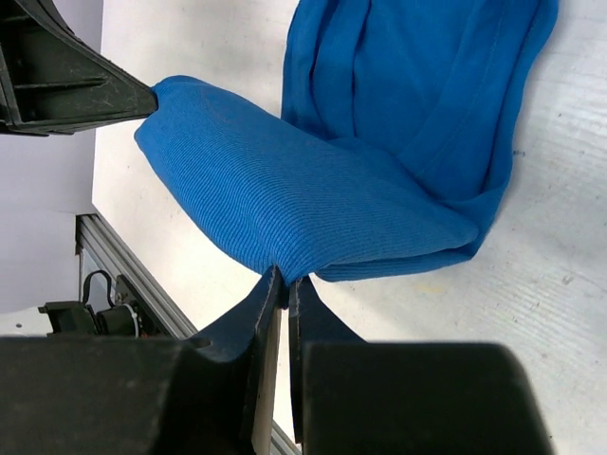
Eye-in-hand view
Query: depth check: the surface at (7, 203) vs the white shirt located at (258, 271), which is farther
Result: I don't see any white shirt in this image.
